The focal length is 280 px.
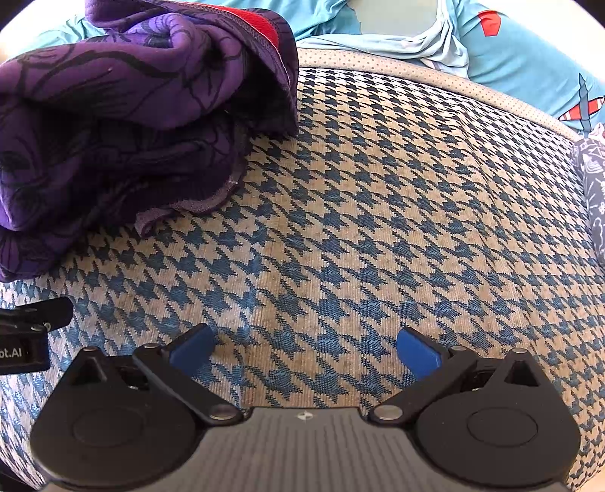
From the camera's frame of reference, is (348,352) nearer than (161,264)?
Yes

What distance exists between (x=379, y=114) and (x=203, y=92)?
19.6cm

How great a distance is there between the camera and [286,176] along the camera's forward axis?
0.215m

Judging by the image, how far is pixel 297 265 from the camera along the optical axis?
6.89 inches

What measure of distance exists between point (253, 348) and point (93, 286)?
127 millimetres

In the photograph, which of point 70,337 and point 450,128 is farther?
point 450,128

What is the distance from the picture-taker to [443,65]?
0.312 m

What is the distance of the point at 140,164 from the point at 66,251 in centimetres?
10.5

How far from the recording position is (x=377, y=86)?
0.292 metres

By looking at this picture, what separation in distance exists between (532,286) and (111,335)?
1.018ft

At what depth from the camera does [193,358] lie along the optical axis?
0.338 ft

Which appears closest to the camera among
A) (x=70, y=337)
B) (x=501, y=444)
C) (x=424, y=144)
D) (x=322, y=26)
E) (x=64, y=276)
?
(x=501, y=444)

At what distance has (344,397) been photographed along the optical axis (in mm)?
136

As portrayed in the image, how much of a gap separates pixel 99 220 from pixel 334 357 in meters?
0.196

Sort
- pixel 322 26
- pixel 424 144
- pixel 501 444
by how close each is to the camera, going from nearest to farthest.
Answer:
pixel 501 444, pixel 424 144, pixel 322 26

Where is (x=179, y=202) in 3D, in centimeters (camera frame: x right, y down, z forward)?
(-9.1, -4.4, 19.0)

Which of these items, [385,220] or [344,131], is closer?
[385,220]

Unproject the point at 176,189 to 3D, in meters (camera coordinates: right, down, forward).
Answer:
(-0.093, -0.054, 0.188)

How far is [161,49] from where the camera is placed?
0.096m

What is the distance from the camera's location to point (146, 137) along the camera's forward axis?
0.486 ft

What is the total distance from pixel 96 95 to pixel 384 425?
0.170 metres

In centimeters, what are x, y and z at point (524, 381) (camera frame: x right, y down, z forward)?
(7.2, 3.9, 6.4)

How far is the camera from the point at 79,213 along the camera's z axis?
158mm
